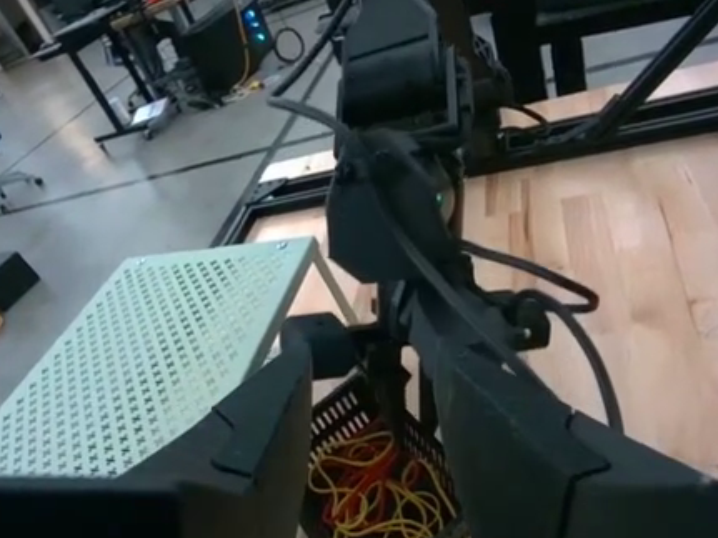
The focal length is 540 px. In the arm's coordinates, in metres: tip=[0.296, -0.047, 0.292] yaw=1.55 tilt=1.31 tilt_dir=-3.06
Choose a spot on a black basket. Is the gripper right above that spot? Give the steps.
Black basket: at (345, 412)
Spot straight below the gripper: below the image
Offset right in the image ≈ -0.103 m
Offset up in the image ≈ 0.240 m
Image right, in the arm's axes = (cos(yaw), sin(yaw)) = (cos(1.55), sin(1.55)) = (0.021, 1.000)
Image up, in the arm's axes = (-sin(yaw), cos(yaw)) = (-1.000, 0.021)
Move = offset right · image right + offset up · image up = -0.103 · (0.021, 1.000) + 0.240 · (-1.000, 0.021) = (-0.242, -0.098) m
Target = tip + move = (0.296, -0.047) + (-0.242, -0.098) = (0.054, -0.145) m
Length of the move = √((-0.242)² + (-0.098)²) = 0.261 m
Lined up (within 0.02 m)? 0.261 ≥ 0.02, so no
